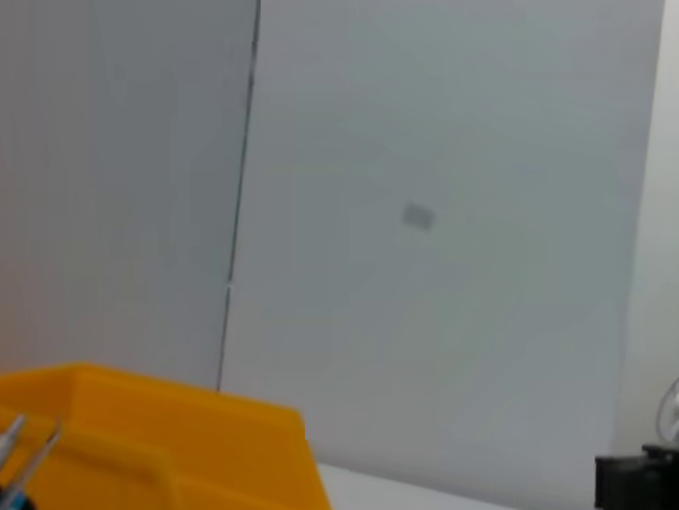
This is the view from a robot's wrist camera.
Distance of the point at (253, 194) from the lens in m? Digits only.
0.891
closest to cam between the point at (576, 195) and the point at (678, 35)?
point at (576, 195)
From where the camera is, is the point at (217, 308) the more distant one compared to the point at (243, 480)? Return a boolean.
True
